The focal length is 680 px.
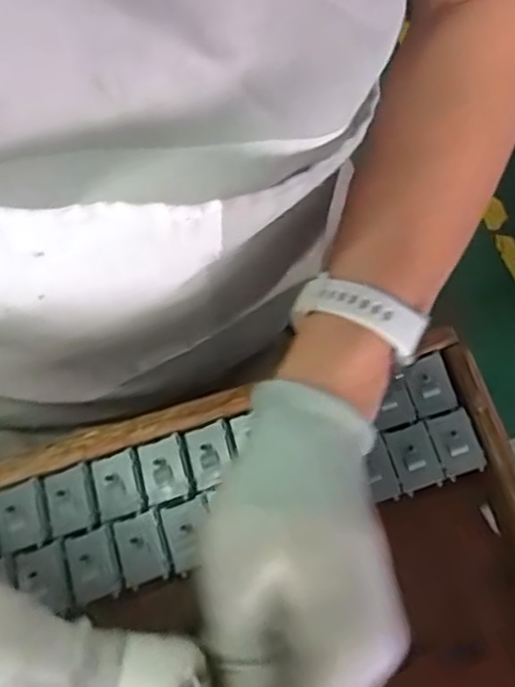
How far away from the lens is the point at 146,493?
35.2cm

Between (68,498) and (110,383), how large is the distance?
0.189 ft

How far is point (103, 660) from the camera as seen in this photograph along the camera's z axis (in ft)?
0.779

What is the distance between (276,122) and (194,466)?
18.4 cm

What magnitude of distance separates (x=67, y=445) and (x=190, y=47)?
0.207m

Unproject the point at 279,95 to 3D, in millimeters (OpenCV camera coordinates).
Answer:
(8, -94, 246)

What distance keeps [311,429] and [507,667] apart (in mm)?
179

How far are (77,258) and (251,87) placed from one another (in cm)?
9.0

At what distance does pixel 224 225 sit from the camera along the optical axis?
0.251m

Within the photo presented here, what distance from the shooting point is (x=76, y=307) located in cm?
27.2

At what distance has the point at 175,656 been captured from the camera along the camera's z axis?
24.4cm

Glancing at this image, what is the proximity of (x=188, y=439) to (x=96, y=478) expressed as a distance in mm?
48

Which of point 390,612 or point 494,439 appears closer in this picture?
point 390,612

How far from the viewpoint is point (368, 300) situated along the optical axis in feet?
0.908

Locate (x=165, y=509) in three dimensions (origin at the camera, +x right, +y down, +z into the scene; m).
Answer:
(-0.043, 0.078, 0.349)

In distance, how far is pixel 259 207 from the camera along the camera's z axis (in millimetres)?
251

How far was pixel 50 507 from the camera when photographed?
353 millimetres

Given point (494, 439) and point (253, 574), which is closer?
point (253, 574)

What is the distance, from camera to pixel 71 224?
0.243 metres

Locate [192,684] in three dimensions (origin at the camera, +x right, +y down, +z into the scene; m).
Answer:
(-0.020, 0.109, 0.239)
